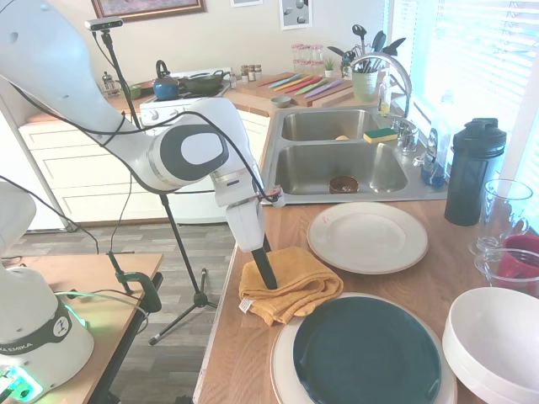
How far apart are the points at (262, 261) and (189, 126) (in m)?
0.252
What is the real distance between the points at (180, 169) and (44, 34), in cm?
22.1
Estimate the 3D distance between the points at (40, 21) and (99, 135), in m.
0.178
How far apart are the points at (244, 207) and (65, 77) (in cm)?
29.3
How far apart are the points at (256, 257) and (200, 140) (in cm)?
21.6
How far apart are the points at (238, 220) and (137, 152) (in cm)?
21.5
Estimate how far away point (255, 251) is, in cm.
55.9
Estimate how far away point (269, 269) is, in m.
0.574
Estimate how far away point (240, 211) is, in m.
0.516
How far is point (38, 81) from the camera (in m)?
0.401
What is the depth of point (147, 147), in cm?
53.2
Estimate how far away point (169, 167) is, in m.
0.483
